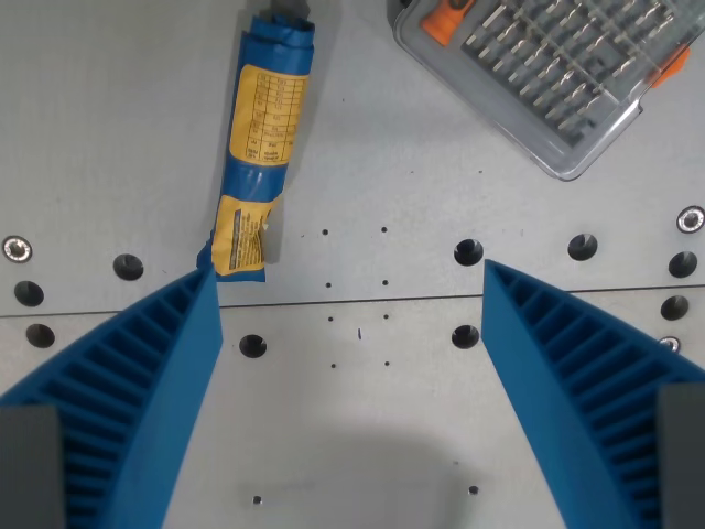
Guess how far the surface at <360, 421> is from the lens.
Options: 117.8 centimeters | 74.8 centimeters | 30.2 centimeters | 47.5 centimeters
47.5 centimeters

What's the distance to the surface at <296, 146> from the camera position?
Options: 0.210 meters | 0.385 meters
0.385 meters

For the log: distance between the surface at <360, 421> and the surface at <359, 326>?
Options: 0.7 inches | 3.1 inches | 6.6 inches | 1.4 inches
3.1 inches

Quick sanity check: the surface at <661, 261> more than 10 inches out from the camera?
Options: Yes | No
Yes

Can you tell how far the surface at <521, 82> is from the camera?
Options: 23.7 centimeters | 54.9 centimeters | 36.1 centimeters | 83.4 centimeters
36.1 centimeters

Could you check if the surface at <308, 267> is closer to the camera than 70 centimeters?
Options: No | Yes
Yes

